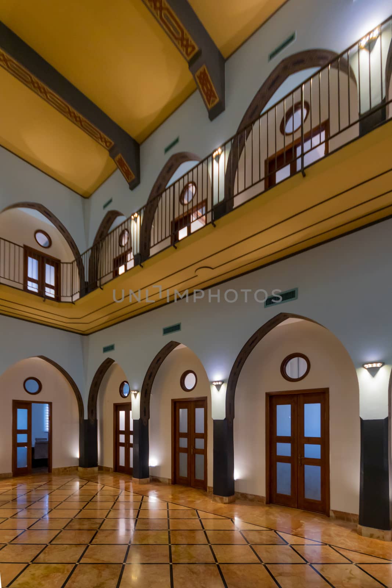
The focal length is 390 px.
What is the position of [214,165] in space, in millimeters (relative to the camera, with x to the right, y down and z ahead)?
(358, -2544, 7660)

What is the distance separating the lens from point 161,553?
4.93 m

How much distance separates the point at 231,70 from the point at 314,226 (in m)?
4.00

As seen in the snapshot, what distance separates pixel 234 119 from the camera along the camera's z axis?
24.4 feet

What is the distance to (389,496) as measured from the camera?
5141 millimetres

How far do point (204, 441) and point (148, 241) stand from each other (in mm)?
4888

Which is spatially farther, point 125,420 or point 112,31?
point 125,420

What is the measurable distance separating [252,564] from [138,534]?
6.10 ft

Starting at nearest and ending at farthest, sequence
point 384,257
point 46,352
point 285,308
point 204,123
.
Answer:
point 384,257
point 285,308
point 204,123
point 46,352

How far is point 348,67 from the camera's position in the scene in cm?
514

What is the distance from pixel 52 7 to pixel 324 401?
9.02 meters

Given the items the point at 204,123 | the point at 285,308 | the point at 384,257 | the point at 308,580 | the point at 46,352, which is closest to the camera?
the point at 308,580

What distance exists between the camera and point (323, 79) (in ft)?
22.5

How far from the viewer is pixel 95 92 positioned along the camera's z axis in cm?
919

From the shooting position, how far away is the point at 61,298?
1227 cm

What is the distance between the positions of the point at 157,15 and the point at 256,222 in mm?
4327

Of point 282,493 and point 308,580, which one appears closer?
point 308,580

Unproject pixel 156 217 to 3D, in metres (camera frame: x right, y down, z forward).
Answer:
(-1.07, -2.08, 10.48)

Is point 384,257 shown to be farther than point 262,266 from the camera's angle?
No

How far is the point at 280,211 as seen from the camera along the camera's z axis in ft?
18.6

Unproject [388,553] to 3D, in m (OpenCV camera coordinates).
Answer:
(2.39, 3.23, 4.80)

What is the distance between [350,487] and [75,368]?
853cm

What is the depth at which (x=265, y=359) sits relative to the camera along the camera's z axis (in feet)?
25.8
